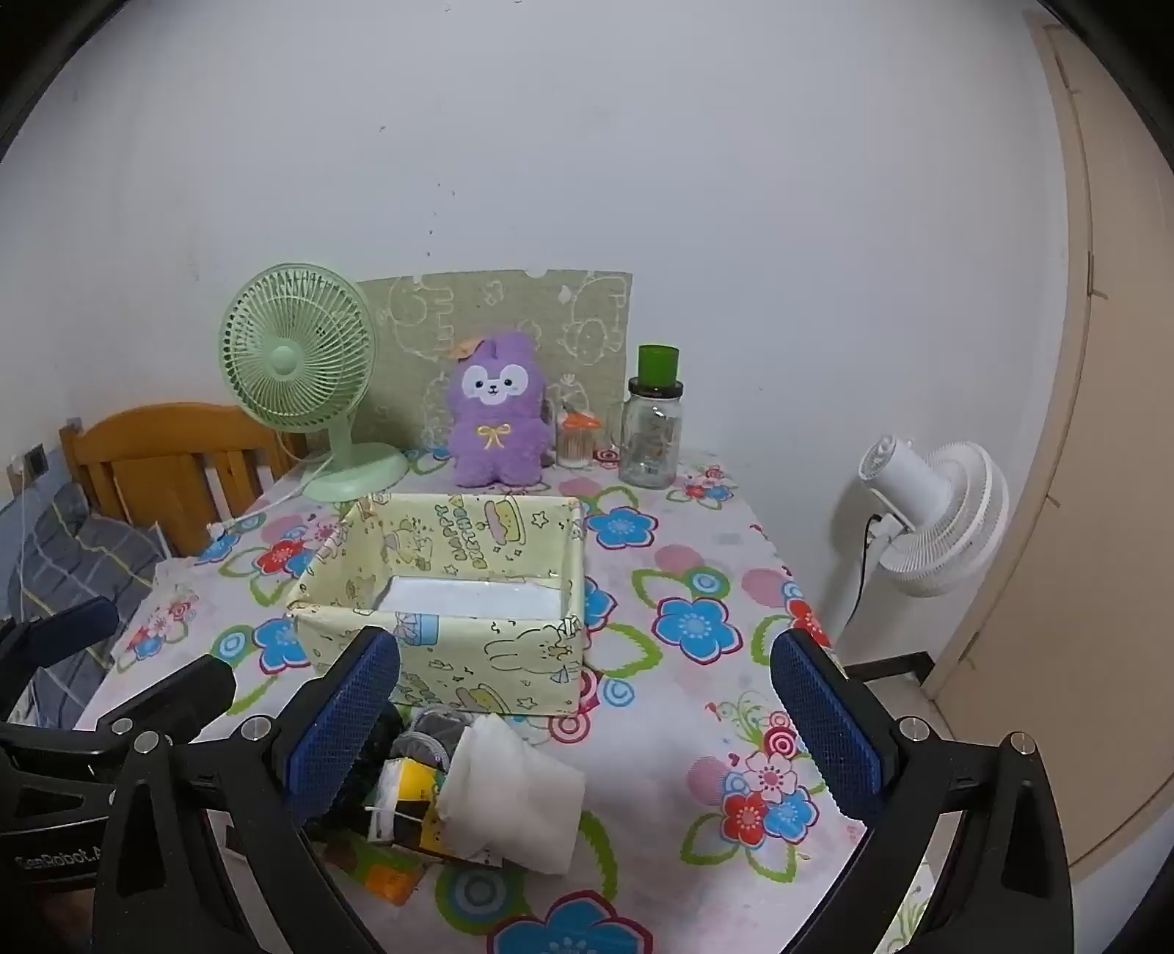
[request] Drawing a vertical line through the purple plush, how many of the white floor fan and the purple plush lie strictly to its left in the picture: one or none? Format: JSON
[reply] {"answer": "none"}
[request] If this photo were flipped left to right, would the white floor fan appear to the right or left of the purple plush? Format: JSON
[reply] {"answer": "left"}
